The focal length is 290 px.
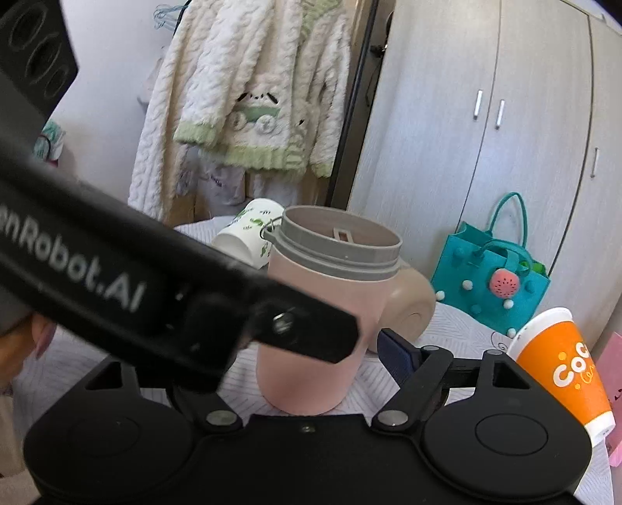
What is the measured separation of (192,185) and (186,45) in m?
0.803

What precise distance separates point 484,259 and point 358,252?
2.019 feet

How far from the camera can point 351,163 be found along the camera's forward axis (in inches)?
40.45

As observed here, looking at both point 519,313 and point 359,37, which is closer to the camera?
point 519,313

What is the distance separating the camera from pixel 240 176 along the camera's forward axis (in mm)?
1166

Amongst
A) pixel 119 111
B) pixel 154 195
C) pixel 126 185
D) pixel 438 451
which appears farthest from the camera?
pixel 126 185

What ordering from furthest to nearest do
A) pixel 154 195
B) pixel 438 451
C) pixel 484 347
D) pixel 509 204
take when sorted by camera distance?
pixel 154 195 > pixel 509 204 > pixel 484 347 > pixel 438 451

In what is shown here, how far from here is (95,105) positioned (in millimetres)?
854

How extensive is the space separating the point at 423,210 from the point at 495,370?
2.636 ft

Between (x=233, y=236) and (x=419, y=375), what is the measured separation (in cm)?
22.3

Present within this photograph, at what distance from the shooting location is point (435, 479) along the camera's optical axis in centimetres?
3.8

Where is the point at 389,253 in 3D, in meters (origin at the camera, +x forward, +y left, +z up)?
(0.107, -0.032, 0.006)

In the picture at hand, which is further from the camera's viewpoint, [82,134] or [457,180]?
[82,134]

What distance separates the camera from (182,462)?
4.1 centimetres

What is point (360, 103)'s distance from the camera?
3.280 feet

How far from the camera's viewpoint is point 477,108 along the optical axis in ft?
2.055

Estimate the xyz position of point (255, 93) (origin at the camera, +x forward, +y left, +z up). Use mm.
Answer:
(579, 115, 414)

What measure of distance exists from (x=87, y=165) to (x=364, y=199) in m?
1.185

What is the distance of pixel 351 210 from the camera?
900mm

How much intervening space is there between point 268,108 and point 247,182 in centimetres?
64.0

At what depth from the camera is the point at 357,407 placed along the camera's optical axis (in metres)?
0.173

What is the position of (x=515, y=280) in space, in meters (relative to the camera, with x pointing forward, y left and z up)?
(0.526, -0.472, -0.024)

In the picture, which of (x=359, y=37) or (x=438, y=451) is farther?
(x=359, y=37)
